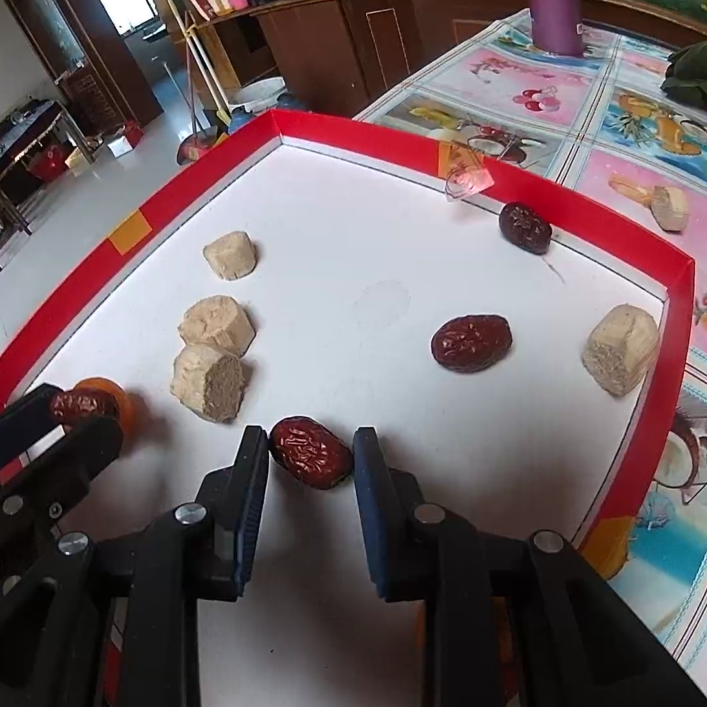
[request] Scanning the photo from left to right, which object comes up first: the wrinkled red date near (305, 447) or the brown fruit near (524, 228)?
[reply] The wrinkled red date
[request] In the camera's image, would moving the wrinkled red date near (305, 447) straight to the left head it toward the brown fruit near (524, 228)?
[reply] No
